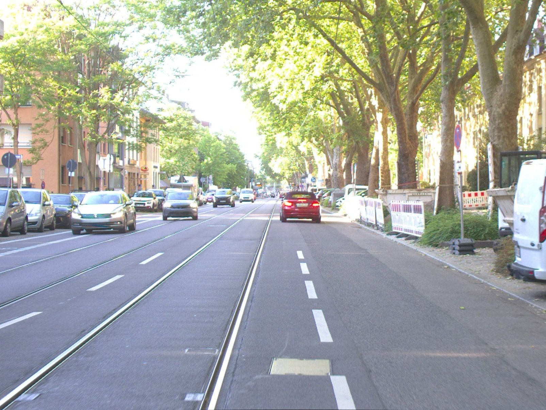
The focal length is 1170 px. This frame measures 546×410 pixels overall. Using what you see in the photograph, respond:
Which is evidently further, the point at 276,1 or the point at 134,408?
the point at 276,1

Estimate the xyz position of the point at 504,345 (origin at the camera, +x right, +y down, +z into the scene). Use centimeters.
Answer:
(231, 139, 1163)

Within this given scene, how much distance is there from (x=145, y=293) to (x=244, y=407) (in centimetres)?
881

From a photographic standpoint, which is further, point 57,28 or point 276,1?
point 57,28

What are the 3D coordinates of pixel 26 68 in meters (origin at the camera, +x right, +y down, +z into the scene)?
(-14.87, -8.17, 70.77)

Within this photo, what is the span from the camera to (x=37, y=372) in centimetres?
948

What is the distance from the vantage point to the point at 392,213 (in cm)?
4241

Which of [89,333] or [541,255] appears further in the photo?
[541,255]

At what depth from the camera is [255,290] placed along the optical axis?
16.9m

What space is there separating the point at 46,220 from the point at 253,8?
12.8m

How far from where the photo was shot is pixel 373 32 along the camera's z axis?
55.9m

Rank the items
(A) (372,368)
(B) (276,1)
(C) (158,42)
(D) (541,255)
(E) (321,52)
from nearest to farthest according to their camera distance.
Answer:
1. (A) (372,368)
2. (D) (541,255)
3. (B) (276,1)
4. (E) (321,52)
5. (C) (158,42)

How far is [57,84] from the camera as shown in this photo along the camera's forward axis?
240 ft

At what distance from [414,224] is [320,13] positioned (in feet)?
58.0

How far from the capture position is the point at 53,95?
70889mm

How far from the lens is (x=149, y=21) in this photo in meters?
76.1

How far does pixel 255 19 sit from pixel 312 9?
10.0 feet

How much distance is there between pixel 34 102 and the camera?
70.6 m

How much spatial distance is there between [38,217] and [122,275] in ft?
77.4

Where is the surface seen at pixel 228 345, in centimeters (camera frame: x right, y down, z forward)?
(-43, 134, 1127)

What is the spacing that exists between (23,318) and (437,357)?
5.02 metres

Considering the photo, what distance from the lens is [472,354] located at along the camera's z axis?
36.4 ft

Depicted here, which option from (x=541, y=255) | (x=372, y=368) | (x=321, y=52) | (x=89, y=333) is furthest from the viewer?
(x=321, y=52)
